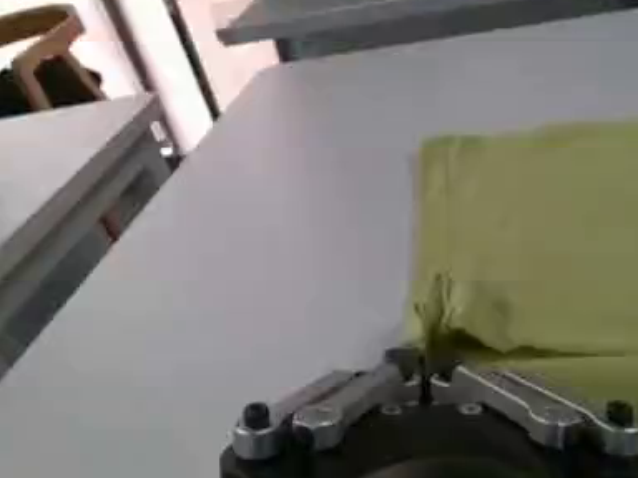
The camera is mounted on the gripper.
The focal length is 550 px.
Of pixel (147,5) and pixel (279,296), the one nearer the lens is pixel (279,296).
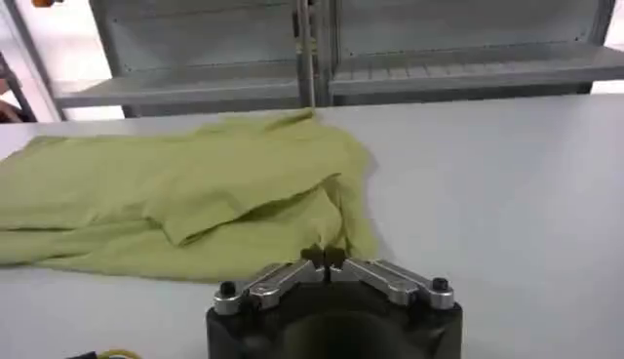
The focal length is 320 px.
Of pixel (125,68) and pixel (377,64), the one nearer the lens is pixel (377,64).
